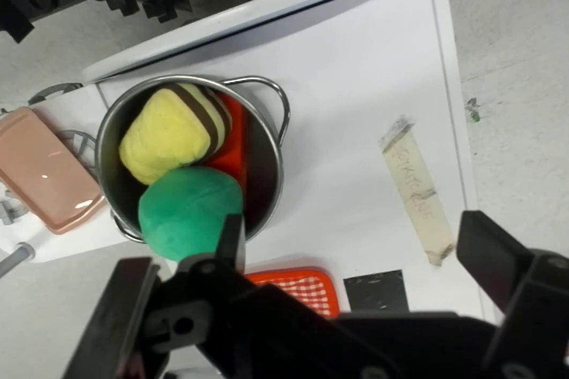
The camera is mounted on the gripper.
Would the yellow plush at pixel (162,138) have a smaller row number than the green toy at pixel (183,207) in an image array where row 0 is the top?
yes
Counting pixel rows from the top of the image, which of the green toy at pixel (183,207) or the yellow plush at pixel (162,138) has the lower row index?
the yellow plush
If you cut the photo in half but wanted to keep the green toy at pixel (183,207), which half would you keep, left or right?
left
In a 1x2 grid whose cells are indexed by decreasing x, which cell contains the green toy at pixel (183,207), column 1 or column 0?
column 1
